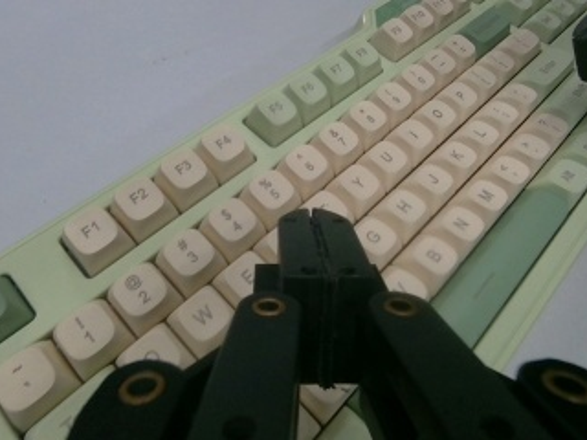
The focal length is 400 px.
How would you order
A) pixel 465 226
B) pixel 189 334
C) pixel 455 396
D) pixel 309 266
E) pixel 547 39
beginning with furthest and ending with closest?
pixel 547 39 > pixel 465 226 > pixel 189 334 > pixel 309 266 > pixel 455 396

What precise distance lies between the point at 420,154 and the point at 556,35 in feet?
0.454

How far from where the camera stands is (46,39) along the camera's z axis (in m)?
0.239

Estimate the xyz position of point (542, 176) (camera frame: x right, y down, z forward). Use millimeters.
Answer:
(103, -18, 172)

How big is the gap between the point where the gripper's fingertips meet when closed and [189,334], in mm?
43

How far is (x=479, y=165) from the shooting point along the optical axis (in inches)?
6.83

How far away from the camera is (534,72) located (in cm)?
20.5

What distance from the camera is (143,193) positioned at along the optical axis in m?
0.135

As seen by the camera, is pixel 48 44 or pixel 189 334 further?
pixel 48 44

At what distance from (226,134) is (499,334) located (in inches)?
4.68

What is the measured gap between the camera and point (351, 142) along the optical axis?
163 mm

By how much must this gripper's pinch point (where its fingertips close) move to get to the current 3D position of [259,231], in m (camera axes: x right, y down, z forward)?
(-0.014, -0.003, 0.026)

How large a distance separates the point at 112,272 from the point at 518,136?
17.5 cm

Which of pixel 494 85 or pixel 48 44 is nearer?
pixel 494 85

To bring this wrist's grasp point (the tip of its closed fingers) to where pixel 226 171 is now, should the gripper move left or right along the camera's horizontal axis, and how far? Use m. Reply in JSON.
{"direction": "left", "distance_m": 0.028}

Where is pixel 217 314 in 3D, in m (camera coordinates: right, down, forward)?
(-0.024, 0.029, 0.122)

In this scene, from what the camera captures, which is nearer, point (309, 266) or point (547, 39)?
point (309, 266)

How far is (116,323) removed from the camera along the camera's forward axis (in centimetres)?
11.5

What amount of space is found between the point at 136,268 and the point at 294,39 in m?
0.194

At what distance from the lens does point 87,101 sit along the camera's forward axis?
21.2 cm

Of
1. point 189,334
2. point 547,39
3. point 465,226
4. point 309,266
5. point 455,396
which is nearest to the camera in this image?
point 455,396

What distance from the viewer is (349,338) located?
0.074 m

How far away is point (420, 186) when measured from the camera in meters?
0.158

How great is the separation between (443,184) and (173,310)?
111mm

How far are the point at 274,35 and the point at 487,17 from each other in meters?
0.123

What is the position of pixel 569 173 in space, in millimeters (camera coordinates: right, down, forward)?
(114, -19, 171)

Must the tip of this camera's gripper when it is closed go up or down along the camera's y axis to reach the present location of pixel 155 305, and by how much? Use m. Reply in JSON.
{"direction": "down", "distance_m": 0.018}
